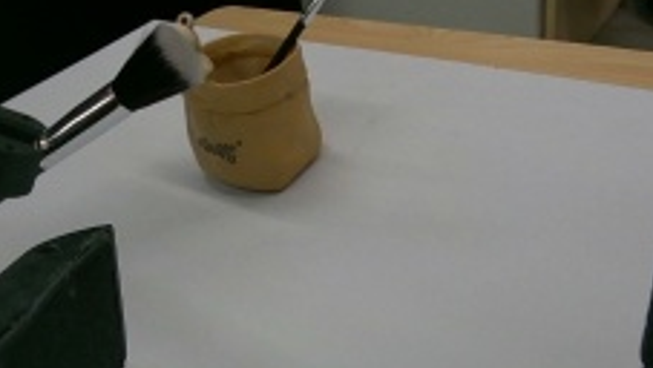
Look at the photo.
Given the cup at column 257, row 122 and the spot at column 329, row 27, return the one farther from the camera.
spot at column 329, row 27
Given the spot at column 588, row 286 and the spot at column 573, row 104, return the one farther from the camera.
spot at column 573, row 104
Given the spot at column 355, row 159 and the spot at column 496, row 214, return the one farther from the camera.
spot at column 355, row 159
